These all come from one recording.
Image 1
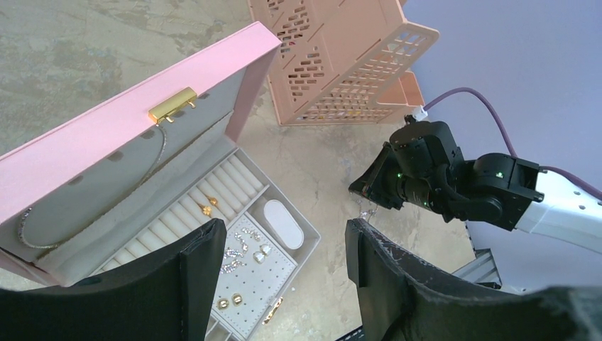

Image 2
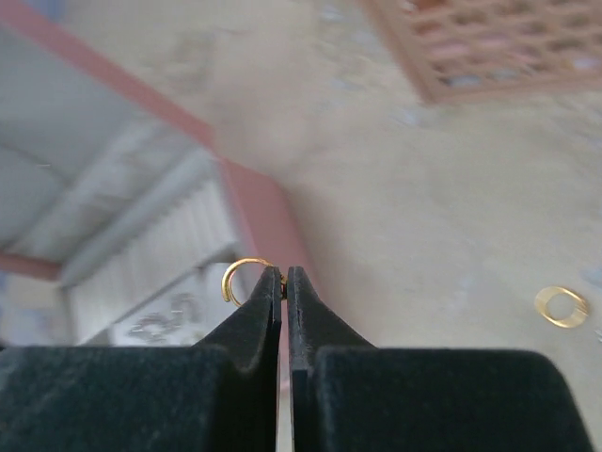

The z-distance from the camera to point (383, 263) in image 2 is 0.306 m.
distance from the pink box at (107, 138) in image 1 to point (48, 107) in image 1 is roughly 0.282 m
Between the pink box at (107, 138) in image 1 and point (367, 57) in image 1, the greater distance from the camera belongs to point (367, 57) in image 1.
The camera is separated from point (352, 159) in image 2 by 0.334 m.
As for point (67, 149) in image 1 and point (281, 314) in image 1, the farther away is point (281, 314) in image 1.
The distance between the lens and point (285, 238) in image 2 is 0.323 m.
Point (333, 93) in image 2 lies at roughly 0.355 m from the camera.
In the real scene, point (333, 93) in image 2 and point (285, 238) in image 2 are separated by 0.134 m, point to point.
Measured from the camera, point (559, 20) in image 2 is 0.203 m away.
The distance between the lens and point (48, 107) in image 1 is 0.356 m.
